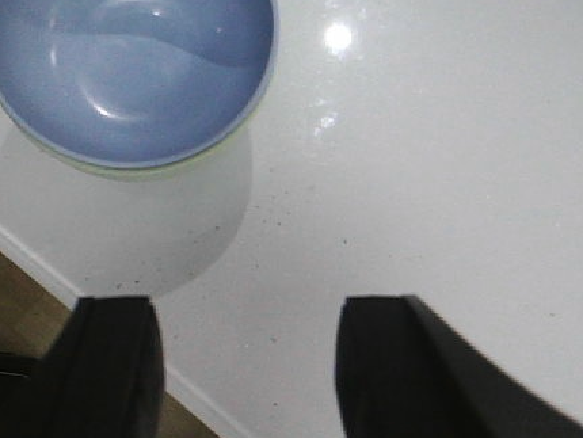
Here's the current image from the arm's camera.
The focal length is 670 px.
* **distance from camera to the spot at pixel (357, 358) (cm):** 9.9
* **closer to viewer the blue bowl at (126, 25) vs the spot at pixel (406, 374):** spot at pixel (406, 374)
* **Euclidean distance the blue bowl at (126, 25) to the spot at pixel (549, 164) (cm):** 23.7
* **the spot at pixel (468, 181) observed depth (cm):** 36.2
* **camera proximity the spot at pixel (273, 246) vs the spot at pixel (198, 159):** spot at pixel (198, 159)
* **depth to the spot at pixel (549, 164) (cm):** 36.8
